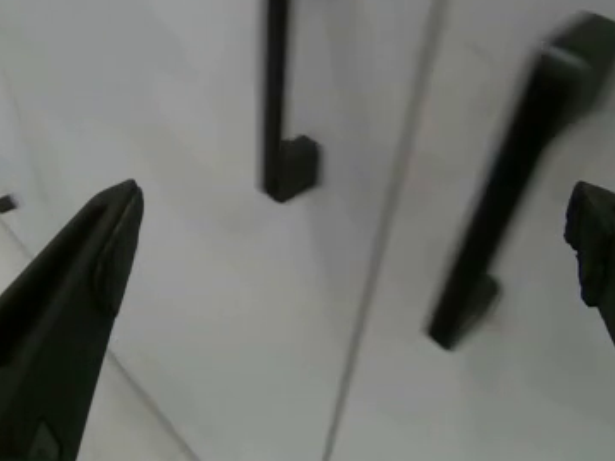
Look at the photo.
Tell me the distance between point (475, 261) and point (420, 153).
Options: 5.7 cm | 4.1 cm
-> 4.1 cm
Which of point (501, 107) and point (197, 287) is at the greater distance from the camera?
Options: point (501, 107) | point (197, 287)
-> point (197, 287)
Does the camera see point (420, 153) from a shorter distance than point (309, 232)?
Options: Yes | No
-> Yes
